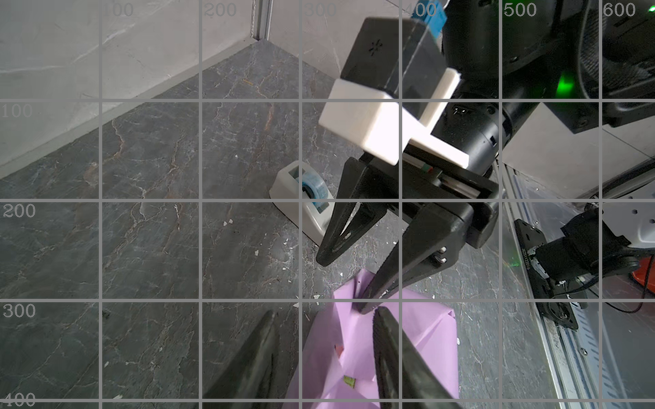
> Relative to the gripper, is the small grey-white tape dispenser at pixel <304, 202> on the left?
Yep.
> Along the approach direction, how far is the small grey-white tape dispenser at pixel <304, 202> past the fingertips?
0.200m.
